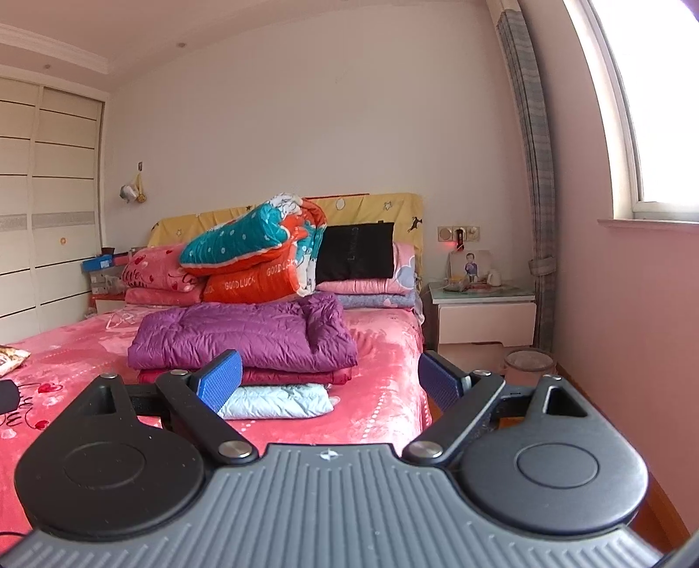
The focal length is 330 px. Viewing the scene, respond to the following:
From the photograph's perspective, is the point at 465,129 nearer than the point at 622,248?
No

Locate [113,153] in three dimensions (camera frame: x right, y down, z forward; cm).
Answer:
(-209.3, -124.5, 213.7)

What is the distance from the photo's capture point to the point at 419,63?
1.759 meters

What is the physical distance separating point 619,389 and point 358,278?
4.444ft

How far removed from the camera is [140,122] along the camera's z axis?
2.077 metres

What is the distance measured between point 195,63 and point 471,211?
2434 mm

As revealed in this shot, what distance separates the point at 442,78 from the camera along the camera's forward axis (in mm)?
1757

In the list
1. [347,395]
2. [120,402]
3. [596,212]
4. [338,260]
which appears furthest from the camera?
[338,260]

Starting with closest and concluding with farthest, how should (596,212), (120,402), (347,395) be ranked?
(120,402) < (347,395) < (596,212)

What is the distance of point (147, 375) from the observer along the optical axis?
60.5cm

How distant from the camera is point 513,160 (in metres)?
1.780

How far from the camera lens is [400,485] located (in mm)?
51

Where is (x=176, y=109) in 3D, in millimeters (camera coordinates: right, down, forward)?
(-1368, -1463, 2028)

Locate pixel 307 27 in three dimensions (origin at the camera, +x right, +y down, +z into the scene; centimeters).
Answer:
(-30.2, -195.9, 179.7)

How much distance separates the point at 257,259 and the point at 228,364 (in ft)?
4.533

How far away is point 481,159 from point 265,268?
1.467m

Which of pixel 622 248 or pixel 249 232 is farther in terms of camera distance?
pixel 249 232

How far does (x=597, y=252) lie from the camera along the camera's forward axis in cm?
115.2

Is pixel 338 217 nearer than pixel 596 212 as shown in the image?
No

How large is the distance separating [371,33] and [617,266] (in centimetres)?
210.4

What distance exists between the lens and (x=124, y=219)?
2.199m

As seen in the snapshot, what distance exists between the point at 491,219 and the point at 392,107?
0.958 m

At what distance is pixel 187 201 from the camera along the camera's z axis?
6.919ft
